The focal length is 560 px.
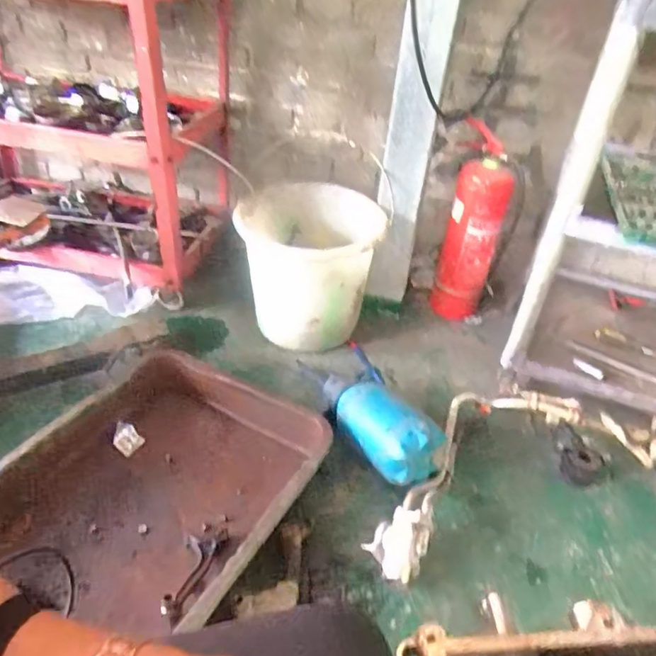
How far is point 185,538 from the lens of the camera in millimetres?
910

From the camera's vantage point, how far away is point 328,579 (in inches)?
35.09

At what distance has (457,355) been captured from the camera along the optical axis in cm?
138.9

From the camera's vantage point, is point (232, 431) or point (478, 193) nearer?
point (232, 431)

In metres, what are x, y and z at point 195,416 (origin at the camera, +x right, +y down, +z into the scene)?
(-0.268, 0.179, 1.118)

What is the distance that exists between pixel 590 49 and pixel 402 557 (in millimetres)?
1122

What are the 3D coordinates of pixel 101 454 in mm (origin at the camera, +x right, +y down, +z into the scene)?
(-427, 239, 1047)

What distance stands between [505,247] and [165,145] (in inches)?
34.22

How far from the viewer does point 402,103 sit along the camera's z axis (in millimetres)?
1157

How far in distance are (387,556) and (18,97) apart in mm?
1220

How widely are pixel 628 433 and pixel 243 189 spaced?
1101mm

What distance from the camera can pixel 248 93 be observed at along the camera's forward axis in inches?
58.87

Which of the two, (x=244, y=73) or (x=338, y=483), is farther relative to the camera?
(x=244, y=73)

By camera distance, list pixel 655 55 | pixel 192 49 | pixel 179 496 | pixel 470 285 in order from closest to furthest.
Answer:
pixel 179 496
pixel 655 55
pixel 192 49
pixel 470 285

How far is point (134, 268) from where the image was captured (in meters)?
1.29

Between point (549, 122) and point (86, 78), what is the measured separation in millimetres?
1165

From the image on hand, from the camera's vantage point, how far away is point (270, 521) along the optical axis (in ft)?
2.85

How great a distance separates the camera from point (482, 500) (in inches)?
41.98

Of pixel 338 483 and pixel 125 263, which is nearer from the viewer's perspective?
pixel 338 483

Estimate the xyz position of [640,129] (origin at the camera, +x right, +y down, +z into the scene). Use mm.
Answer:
(718, -456, 1278)

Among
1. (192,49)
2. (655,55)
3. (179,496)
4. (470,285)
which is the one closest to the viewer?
(179,496)

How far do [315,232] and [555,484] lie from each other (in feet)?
2.44

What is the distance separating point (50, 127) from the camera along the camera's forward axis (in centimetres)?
110.6
